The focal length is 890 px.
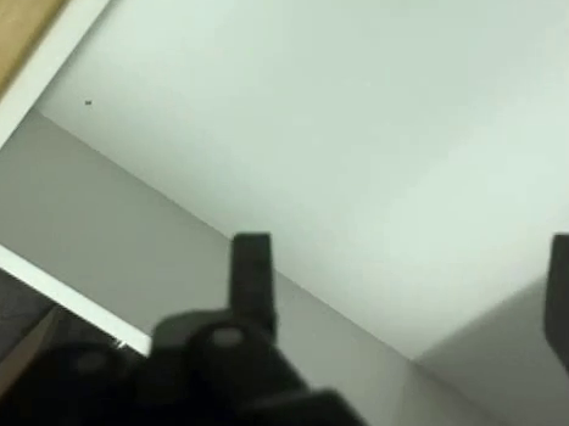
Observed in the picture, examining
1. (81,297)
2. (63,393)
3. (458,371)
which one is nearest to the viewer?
(63,393)

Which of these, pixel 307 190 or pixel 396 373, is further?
pixel 396 373

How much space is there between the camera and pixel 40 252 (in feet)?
1.258

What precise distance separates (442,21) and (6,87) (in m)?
0.189

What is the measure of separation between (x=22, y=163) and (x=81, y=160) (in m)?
0.036

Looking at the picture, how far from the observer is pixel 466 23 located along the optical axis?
0.390 m

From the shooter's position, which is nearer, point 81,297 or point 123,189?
point 81,297

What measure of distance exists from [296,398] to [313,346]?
1.227 feet

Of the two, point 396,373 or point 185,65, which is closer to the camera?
point 185,65

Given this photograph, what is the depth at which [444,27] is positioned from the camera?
0.393m

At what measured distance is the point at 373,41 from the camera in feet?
1.313

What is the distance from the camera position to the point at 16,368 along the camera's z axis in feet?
5.021

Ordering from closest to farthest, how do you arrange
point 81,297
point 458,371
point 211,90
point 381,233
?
point 81,297
point 211,90
point 381,233
point 458,371

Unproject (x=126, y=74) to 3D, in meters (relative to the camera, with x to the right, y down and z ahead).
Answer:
(-0.076, -0.066, 0.422)

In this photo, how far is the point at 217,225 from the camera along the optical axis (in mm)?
474

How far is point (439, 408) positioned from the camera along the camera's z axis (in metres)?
0.511

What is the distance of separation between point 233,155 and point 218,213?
39mm

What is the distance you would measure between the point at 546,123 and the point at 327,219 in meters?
0.119

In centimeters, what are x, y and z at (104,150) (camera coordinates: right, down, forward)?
(-9.1, -3.2, 44.8)

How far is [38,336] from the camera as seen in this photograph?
60.69 inches

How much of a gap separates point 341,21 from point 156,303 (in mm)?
153

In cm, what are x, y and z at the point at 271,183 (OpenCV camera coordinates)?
(-0.7, -1.5, 45.4)

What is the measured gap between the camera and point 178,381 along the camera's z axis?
12.2 centimetres
